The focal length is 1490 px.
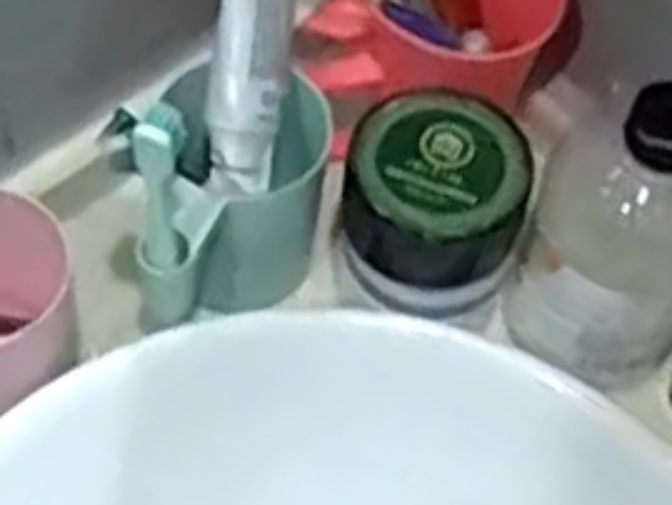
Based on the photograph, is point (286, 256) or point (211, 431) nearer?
point (211, 431)

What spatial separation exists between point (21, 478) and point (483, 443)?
194 millimetres

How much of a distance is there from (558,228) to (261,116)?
0.435 feet

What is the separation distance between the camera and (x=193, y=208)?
0.599 meters

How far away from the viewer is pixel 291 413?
0.622 metres

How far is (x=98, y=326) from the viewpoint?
698 mm

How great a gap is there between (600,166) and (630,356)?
0.091m

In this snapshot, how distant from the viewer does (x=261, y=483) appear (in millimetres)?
625

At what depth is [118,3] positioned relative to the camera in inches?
25.53

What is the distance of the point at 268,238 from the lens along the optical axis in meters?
0.665

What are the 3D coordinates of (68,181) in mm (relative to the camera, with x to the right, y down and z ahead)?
(-125, -33, 691)

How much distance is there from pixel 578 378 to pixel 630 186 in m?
0.099

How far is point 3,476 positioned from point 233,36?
200mm

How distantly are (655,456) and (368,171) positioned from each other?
164 mm

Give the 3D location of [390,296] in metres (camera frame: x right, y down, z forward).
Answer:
(0.024, 0.019, 0.647)

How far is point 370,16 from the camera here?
2.158 feet

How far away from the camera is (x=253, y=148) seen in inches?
24.88

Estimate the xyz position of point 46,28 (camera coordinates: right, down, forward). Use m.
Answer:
(-0.124, -0.096, 0.632)

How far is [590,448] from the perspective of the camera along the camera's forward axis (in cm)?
62.4
